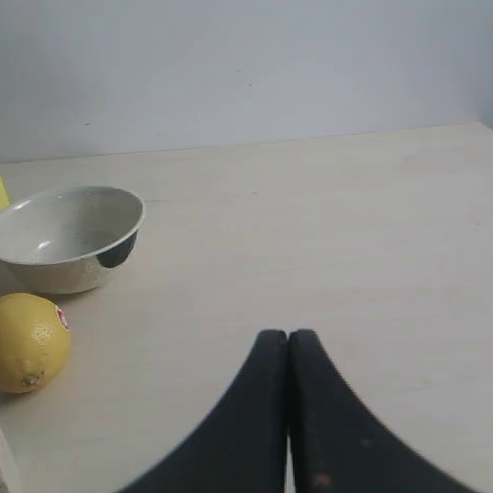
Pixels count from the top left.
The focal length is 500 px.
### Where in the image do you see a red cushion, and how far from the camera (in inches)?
No red cushion visible.

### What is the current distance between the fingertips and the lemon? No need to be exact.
10 in.

